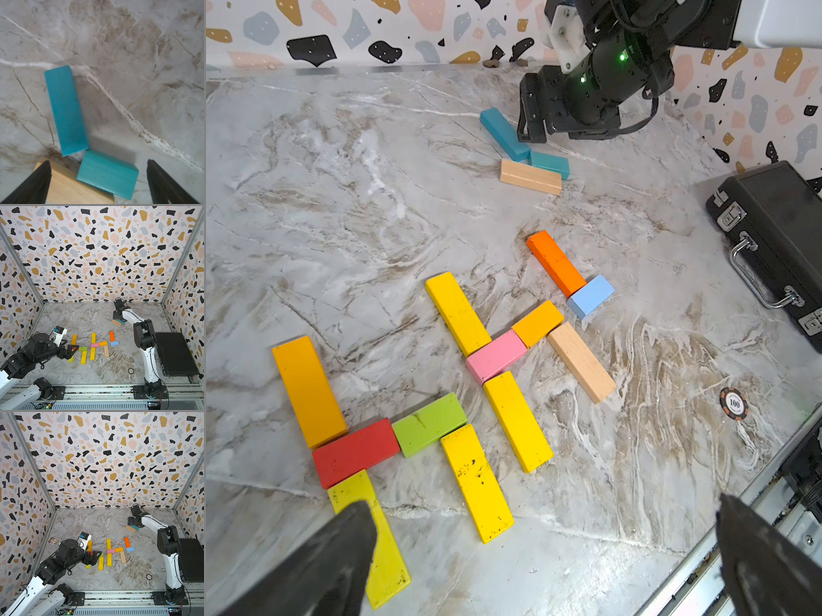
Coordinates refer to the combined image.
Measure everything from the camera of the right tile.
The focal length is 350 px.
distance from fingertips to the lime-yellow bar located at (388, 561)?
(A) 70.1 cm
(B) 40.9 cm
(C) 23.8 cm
C
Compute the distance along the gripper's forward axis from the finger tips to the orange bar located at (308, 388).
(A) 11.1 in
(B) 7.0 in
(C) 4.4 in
B
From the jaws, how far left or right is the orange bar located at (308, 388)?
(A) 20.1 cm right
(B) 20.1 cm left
B
